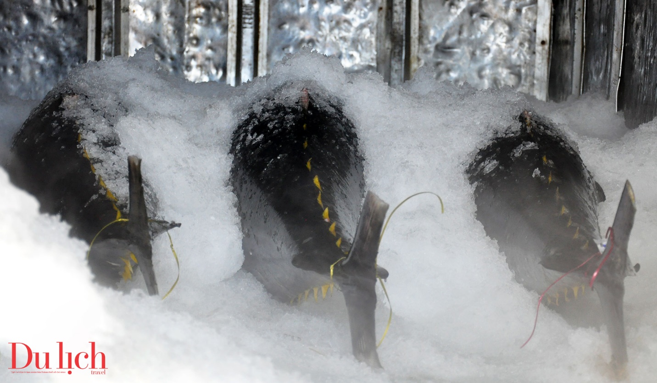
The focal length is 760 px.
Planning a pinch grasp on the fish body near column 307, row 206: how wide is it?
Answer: 0.29 metres
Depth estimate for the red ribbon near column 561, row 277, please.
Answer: 1.44 metres
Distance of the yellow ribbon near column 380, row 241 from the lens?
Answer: 1.37 metres
